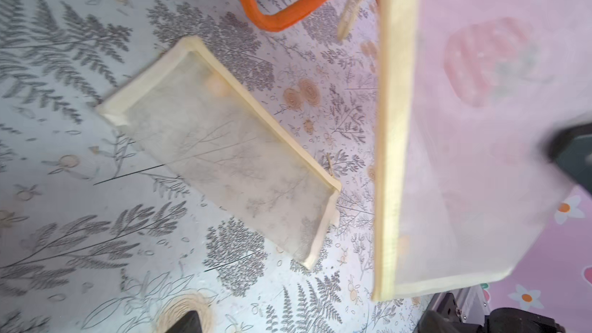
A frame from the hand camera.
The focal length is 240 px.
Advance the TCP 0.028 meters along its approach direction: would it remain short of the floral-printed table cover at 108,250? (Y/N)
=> Y
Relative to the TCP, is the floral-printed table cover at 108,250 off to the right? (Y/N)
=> N
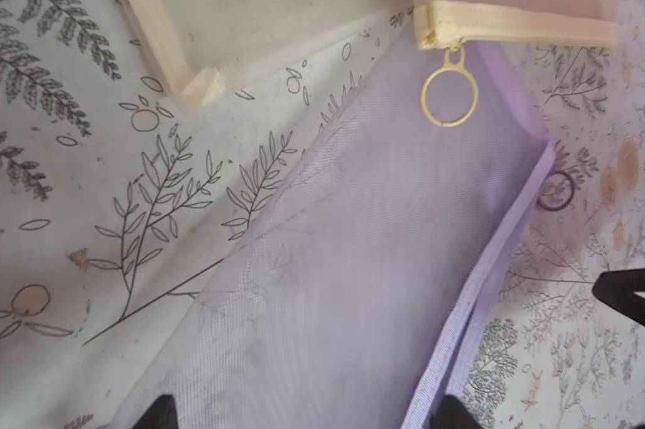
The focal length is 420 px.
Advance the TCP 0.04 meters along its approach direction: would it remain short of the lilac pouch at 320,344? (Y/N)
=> Y
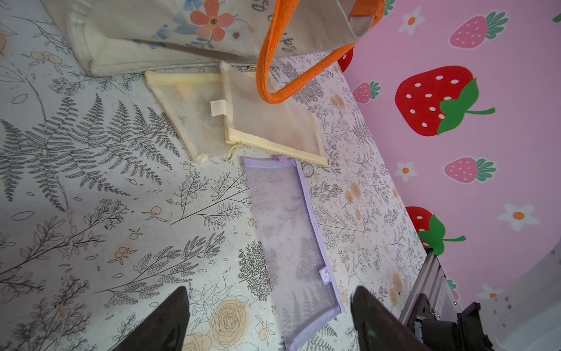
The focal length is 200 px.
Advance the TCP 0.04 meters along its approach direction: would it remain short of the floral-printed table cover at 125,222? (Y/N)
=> Y
